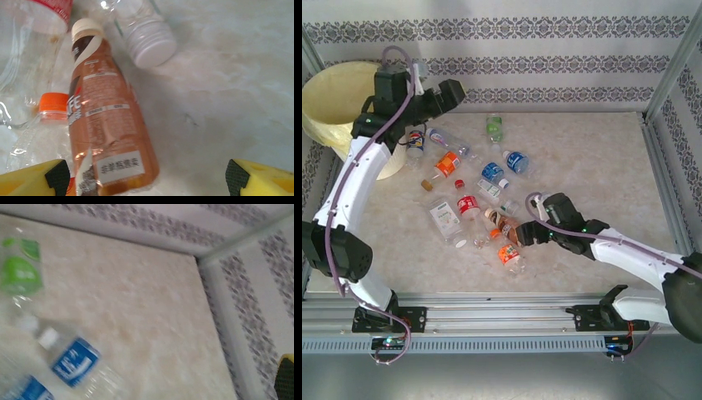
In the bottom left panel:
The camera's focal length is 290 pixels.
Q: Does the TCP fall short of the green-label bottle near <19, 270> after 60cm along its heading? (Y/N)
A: N
